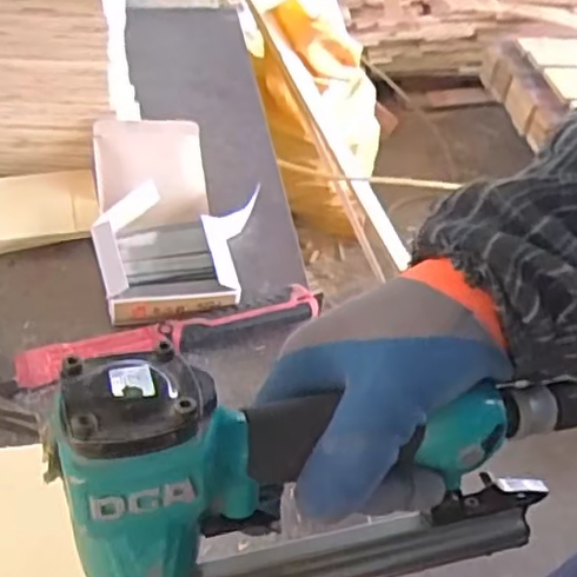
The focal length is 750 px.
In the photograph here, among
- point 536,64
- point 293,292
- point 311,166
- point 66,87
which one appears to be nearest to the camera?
point 293,292

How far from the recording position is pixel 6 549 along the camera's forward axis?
1.309 feet

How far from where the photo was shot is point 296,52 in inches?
64.17

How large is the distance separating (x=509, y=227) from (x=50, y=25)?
0.603m

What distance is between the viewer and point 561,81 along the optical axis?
2.258 metres

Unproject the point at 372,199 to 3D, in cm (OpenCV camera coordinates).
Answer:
(17.2, -18.0, 157.7)

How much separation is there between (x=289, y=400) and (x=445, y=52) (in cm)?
241.7

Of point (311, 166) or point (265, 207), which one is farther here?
point (311, 166)

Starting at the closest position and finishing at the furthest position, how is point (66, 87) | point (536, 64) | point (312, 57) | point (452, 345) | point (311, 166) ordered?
point (452, 345) < point (66, 87) < point (312, 57) < point (311, 166) < point (536, 64)

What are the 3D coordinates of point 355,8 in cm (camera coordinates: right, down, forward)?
(20.6, -87.8, 246.2)

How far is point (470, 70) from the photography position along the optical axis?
257.2 cm

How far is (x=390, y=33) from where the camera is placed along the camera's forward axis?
248.5 centimetres

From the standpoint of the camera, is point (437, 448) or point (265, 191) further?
point (265, 191)

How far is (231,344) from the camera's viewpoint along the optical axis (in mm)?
688

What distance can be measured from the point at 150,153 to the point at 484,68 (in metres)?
1.988

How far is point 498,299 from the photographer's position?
0.313 metres

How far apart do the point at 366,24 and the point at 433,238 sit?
2293 mm

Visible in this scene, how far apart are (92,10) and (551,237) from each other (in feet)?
1.925

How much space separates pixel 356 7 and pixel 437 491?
234.5 centimetres

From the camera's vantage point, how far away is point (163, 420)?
26.5cm

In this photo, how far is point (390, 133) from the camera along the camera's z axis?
7.611ft

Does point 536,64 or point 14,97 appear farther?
point 536,64

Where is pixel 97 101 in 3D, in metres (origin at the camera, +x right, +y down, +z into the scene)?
(-0.210, -0.202, 0.824)
